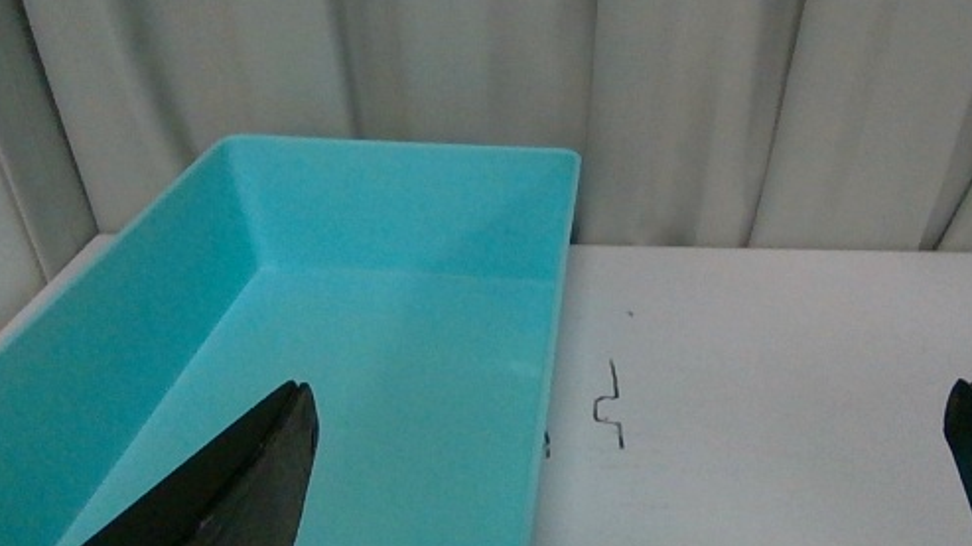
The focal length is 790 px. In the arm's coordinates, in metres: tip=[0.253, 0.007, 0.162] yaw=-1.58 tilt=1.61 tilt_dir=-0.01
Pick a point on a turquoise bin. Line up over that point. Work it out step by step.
Turquoise bin: at (316, 367)
Going straight down, the gripper lands: below the image
Gap right in the image ≈ -0.144 m
Gap up in the image ≈ 0.300 m
Image right, in the arm's axes = (cos(yaw), sin(yaw)) = (cos(-1.58), sin(-1.58)) = (-0.009, -1.000)
Image up, in the arm's axes = (-sin(yaw), cos(yaw)) = (1.000, -0.009)
Move = gap right × image right + gap up × image up = -0.144 × (-0.009, -1.000) + 0.300 × (1.000, -0.009) = (0.301, 0.141) m
Target = tip + move = (0.253, 0.007) + (0.301, 0.141) = (0.554, 0.148) m
Distance to move = √(0.301² + 0.141²) = 0.332 m
Lined up already (within 0.02 m)? 0.332 ≥ 0.02, so no
